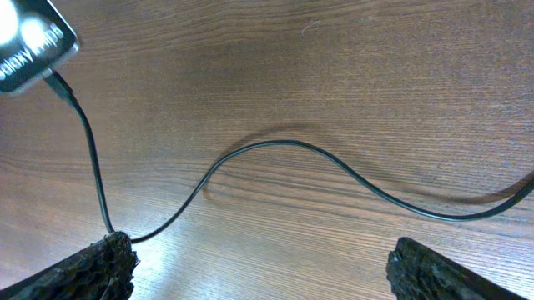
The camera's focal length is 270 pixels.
Ignoring sideways offset, the phone is ahead of the fingertips along the gripper's axis by 5 inches.
In the plane perpendicular to the gripper's axis, the tool must move to align with the phone by 6 inches left and 2 inches up.
